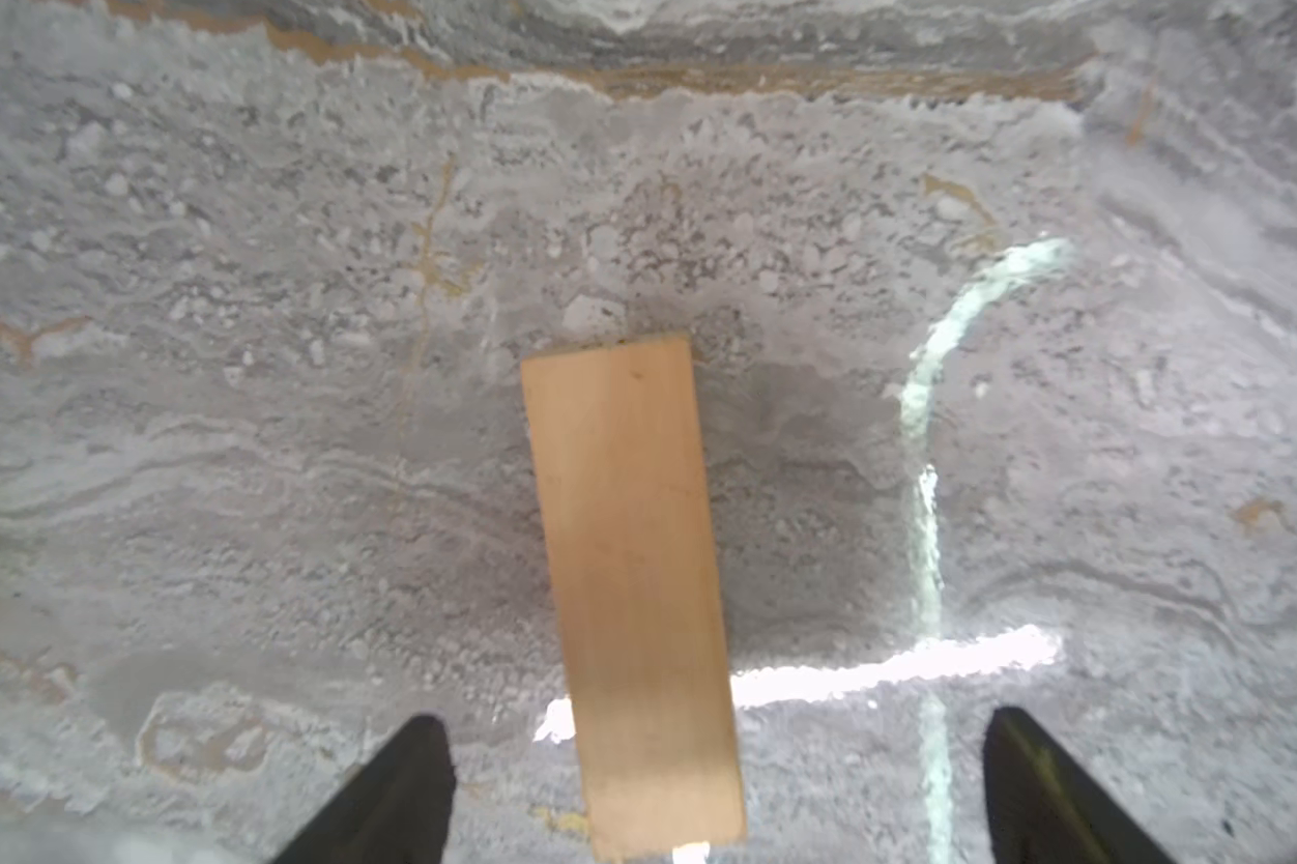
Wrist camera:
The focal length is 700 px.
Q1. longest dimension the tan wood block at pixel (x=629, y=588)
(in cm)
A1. 7.4 centimetres

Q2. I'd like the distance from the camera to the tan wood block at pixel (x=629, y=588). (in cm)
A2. 10.4 centimetres

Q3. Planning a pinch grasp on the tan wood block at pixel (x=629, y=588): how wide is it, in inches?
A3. 1.0 inches

